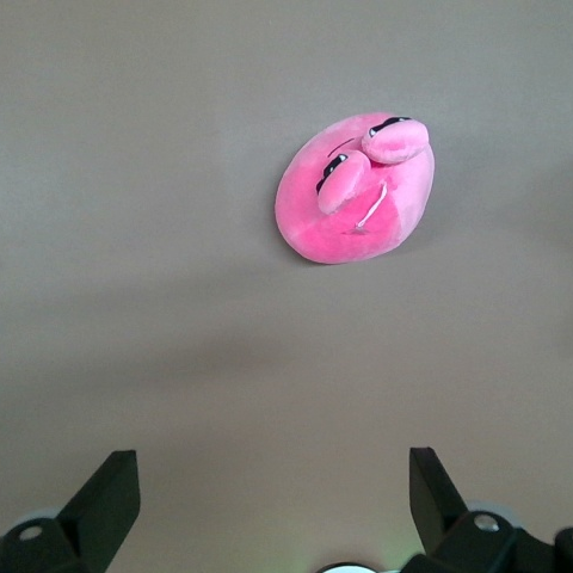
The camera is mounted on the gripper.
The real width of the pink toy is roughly 0.17 m.
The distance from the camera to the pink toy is 0.43 m.
